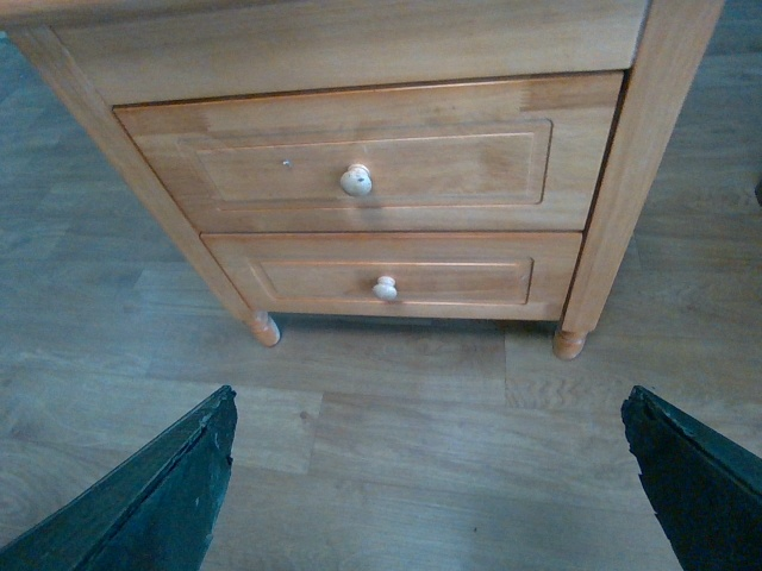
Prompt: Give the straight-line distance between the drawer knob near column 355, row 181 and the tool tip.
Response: 28.8 centimeters.

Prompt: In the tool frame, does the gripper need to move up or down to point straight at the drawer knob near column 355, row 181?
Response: Down.

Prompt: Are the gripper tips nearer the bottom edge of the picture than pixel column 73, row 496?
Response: No.

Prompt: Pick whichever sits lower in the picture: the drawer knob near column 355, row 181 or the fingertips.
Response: The fingertips.

